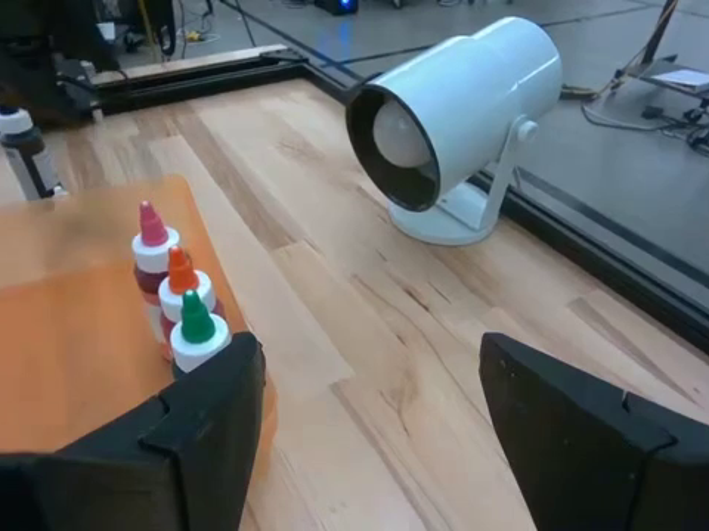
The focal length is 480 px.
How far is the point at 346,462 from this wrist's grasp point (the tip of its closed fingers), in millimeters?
194

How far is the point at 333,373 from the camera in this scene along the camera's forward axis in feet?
1.068

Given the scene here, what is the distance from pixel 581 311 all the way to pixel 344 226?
0.212 metres

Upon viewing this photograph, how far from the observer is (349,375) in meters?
0.325

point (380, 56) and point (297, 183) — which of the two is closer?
point (297, 183)

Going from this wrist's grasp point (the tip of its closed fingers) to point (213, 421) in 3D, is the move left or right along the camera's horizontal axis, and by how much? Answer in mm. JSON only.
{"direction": "left", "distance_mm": 26}

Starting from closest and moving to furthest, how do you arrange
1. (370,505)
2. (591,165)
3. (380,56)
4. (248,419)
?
(248,419) < (370,505) < (591,165) < (380,56)

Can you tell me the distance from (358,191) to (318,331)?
0.650 feet

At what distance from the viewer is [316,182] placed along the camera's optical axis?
20.26 inches

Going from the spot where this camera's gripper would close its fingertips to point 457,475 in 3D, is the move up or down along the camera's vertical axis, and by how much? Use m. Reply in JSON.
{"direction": "down", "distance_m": 0.101}

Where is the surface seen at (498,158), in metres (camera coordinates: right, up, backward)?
(0.116, 0.087, -0.397)

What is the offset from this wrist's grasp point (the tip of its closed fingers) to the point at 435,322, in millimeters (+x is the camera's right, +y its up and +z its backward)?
(56, -24, -256)

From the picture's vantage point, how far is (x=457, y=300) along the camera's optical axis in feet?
1.262

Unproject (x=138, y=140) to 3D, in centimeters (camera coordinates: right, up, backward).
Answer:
(-26.7, 15.4, -57.8)

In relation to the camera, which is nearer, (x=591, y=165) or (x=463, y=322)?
(x=463, y=322)

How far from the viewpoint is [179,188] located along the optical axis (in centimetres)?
38.7

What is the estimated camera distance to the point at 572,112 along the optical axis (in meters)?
2.887

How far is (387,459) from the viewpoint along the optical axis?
28.1 centimetres

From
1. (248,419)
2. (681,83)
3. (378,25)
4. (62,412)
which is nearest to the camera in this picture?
(248,419)

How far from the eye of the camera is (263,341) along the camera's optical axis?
0.344 m

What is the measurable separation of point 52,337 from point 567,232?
427mm

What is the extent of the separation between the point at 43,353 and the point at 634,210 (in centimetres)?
230.0

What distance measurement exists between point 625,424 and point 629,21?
513.2 centimetres

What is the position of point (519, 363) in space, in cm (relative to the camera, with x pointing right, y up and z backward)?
(3.0, -1.8, -9.0)

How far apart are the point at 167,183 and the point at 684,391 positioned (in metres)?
0.404

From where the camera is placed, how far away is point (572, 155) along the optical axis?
2476 mm

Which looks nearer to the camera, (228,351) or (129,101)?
(228,351)
